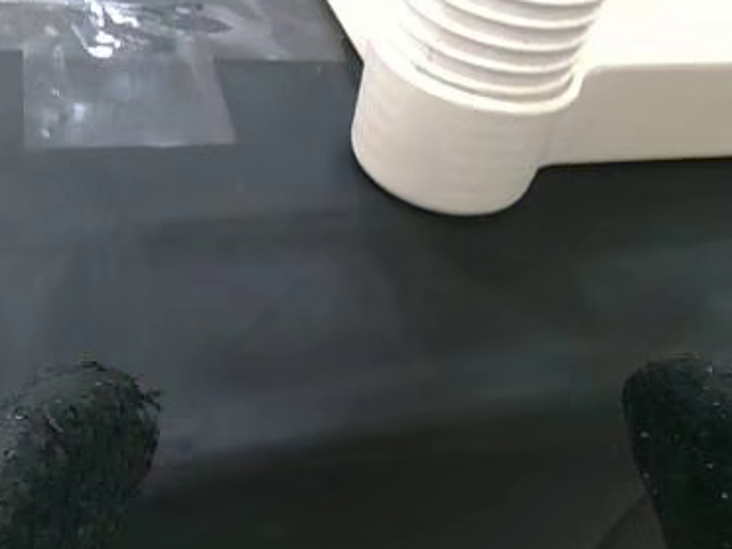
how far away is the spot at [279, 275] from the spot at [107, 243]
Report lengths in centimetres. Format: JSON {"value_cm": 4.0}
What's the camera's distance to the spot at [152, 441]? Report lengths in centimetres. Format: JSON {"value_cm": 10.3}
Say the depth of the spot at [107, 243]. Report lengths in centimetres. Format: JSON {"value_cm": 18.3}
